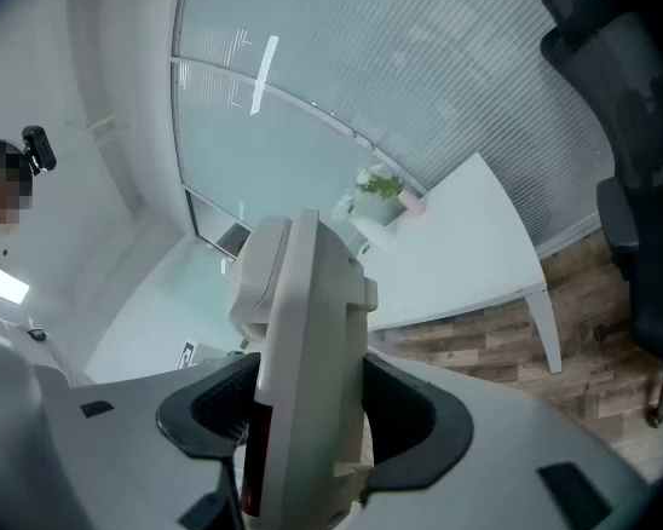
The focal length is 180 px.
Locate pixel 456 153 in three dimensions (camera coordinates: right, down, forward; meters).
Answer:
(0.501, -0.431, 0.585)

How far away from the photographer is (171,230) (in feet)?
5.471

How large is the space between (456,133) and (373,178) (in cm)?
37.6

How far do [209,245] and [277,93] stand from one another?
1.815 meters

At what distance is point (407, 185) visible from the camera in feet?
2.477

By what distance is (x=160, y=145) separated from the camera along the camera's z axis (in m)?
0.877

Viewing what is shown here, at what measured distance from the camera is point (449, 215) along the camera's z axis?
1.641ft

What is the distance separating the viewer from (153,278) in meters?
1.389

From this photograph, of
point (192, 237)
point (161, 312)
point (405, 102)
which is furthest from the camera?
point (192, 237)

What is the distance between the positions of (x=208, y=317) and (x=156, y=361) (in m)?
0.681

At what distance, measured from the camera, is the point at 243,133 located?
760 millimetres

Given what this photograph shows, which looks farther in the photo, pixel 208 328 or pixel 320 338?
pixel 208 328

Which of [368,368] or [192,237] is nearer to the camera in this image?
[368,368]

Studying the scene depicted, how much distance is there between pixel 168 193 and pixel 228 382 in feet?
6.824

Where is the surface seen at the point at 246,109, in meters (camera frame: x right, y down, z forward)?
(-0.392, -0.754, 0.657)

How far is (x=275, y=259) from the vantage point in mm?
96

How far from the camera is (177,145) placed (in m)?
0.879

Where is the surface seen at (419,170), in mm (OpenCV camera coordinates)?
(381, -400, 699)

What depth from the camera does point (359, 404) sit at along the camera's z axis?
0.096 m

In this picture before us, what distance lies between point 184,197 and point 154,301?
1.087 meters

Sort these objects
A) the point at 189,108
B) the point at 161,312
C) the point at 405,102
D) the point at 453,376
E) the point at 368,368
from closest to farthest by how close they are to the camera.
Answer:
the point at 453,376 < the point at 368,368 < the point at 405,102 < the point at 189,108 < the point at 161,312

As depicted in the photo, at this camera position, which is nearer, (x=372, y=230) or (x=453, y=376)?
(x=453, y=376)

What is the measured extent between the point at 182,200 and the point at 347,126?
1.604m
